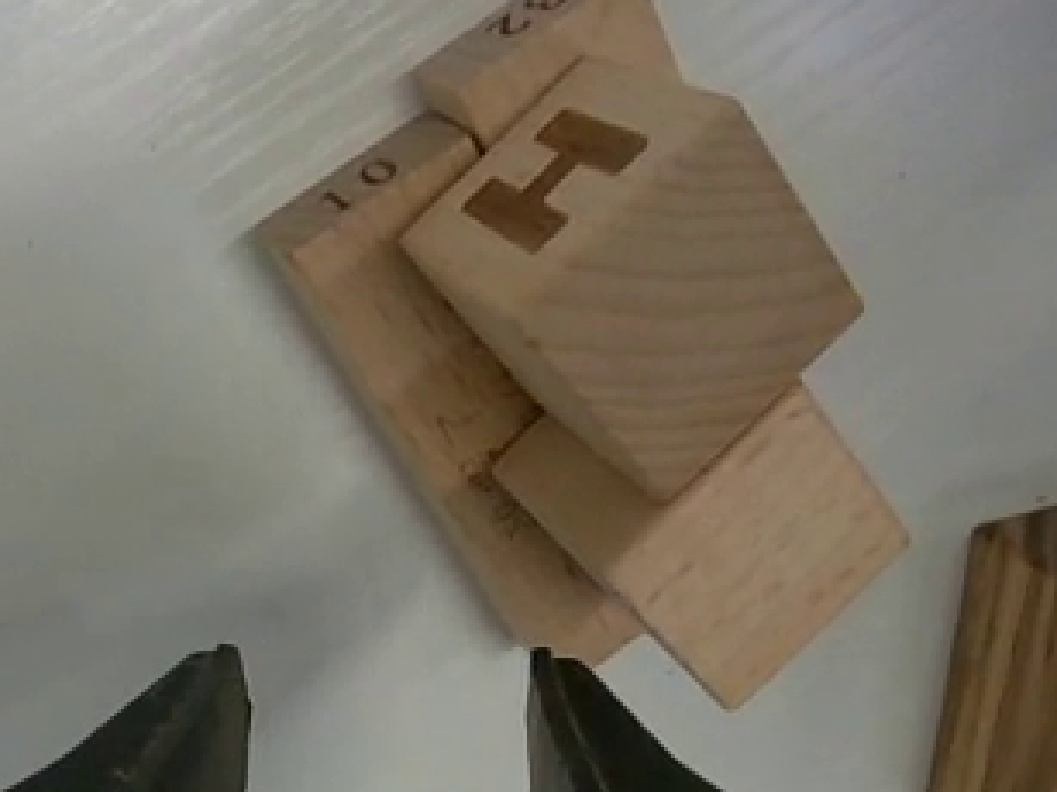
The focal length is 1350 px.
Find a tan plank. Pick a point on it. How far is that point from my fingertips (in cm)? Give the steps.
Where the fingertips would meet: at (378, 683), depth ≈ 14.9 cm
Tan plank: at (738, 573), depth ≈ 14.8 cm
Forward = object depth - fingertip depth = 14.8 - 14.9 = -0.1 cm
Right of the fingertips ≈ 3.9 cm
Down from the fingertips ≈ -1.2 cm
Straight-line distance = √(forward² + right² + down²) = √((-0.1)² + 3.9² + (-1.2)²) = 4.1 cm
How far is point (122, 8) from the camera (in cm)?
14.0
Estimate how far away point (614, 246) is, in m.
0.125
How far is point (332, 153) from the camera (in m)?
0.155
